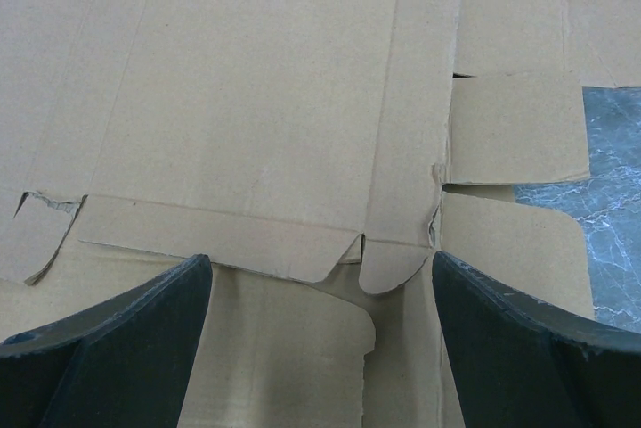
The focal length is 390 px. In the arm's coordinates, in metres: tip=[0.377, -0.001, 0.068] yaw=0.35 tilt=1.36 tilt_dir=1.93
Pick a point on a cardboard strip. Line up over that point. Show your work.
Cardboard strip: at (276, 249)
Where the gripper would land: (321, 271)
Offset right in the image ≈ -0.019 m
Offset up in the image ≈ 0.009 m
Image right, in the arm's axes = (cos(yaw), sin(yaw)) = (cos(0.35), sin(0.35)) = (0.939, 0.343)
Image up, in the arm's axes = (-sin(yaw), cos(yaw)) = (-0.343, 0.939)
Move = offset right × image right + offset up × image up = -0.019 × (0.939, 0.343) + 0.009 × (-0.343, 0.939) = (-0.021, 0.002) m
Goal = tip + move = (0.377, -0.001) + (-0.021, 0.002) = (0.356, 0.001) m
Length of the move = √((-0.021)² + 0.002²) = 0.021 m
Lined up before the move (within 0.02 m)? 0.021 ≥ 0.02, so no
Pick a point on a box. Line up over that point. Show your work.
Box: at (245, 131)
Where the gripper would land: (321, 271)
Offset right in the image ≈ -0.035 m
Offset up in the image ≈ 0.063 m
Image right, in the arm's axes = (cos(yaw), sin(yaw)) = (cos(0.35), sin(0.35)) = (0.939, 0.343)
Image up, in the arm's axes = (-sin(yaw), cos(yaw)) = (-0.343, 0.939)
Move = offset right × image right + offset up × image up = -0.035 × (0.939, 0.343) + 0.063 × (-0.343, 0.939) = (-0.054, 0.047) m
Goal = tip + move = (0.377, -0.001) + (-0.054, 0.047) = (0.323, 0.046) m
Length of the move = √((-0.054)² + 0.047²) = 0.072 m
Lined up before the move (within 0.02 m)? 0.072 ≥ 0.02, so no
